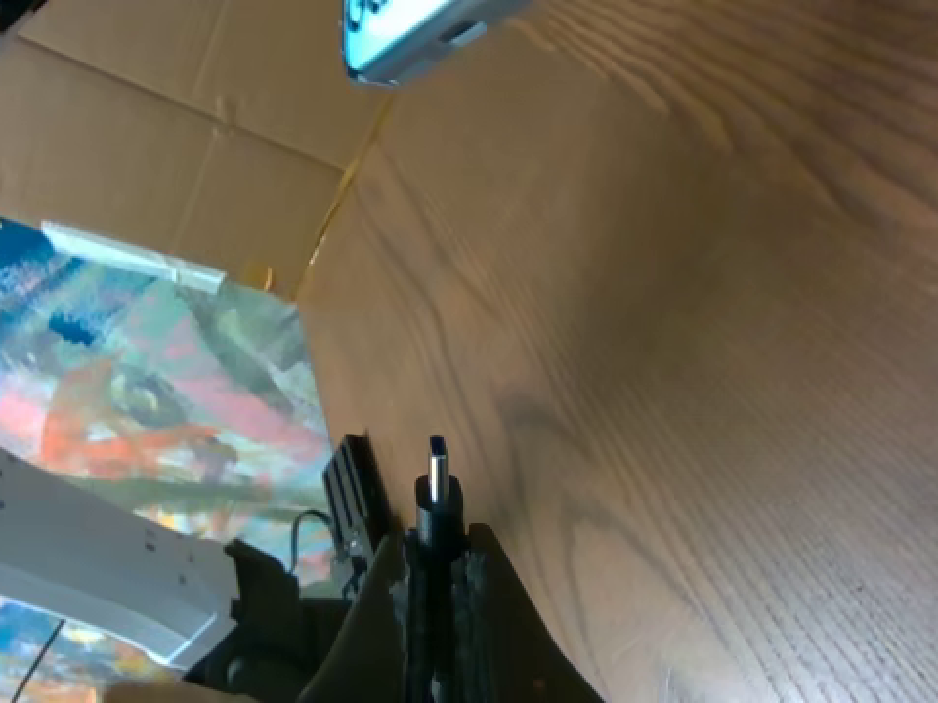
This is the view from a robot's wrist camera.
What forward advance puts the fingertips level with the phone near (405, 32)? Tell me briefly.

The phone near (405, 32): 2.8 centimeters.

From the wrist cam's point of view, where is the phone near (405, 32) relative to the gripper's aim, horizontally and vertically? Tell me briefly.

0.2 centimeters to the left and 7.5 centimeters up.

